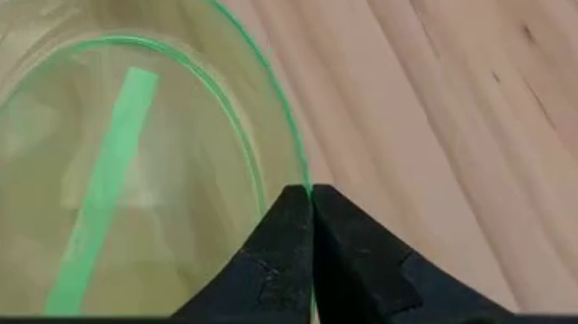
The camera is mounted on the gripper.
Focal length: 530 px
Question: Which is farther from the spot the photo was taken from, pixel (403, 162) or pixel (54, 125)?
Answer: Pixel (403, 162)

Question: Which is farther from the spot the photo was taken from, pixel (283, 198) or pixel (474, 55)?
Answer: Pixel (474, 55)

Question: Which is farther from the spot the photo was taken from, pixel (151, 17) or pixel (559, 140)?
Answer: Pixel (559, 140)

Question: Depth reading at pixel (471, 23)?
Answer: About 27.8 centimetres

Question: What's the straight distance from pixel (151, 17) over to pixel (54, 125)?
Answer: About 3.9 centimetres

